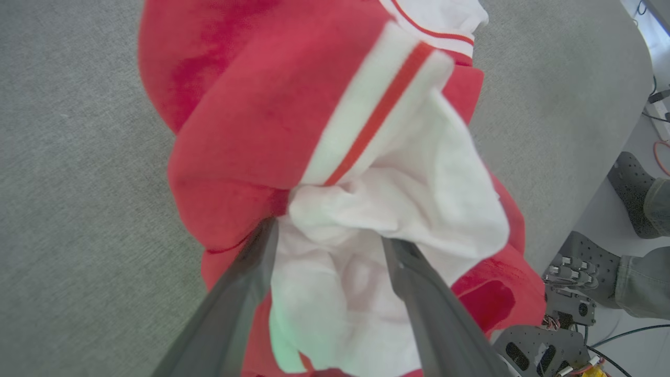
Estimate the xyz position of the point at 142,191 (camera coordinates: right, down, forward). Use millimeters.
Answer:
(-101, 6, 133)

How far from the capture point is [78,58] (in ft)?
0.457

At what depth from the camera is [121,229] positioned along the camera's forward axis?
0.419ft

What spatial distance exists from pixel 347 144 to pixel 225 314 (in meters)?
0.062

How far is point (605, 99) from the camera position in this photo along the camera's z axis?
26.9 cm

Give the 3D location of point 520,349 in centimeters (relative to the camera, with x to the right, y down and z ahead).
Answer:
(31.9, 29.1, 42.2)

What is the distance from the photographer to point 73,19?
0.144m

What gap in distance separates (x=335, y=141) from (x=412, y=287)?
2.04 inches

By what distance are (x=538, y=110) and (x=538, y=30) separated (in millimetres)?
89

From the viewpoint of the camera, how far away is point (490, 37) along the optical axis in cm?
22.1

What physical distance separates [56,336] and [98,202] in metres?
0.067

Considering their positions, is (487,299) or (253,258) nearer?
(253,258)

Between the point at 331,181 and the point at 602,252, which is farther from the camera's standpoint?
the point at 602,252

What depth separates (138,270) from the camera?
127mm

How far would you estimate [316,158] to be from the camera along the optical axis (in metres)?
0.091

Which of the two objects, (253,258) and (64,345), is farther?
(64,345)

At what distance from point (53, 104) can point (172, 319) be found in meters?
0.133

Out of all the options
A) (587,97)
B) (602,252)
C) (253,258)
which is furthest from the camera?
(602,252)

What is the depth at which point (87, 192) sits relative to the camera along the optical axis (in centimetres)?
12.7

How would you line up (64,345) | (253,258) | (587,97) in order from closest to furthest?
(253,258) < (64,345) < (587,97)

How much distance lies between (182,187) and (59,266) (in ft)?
0.310

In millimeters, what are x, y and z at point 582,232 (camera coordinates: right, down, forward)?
(658, 138, 653)

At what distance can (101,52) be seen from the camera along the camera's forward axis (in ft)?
0.468
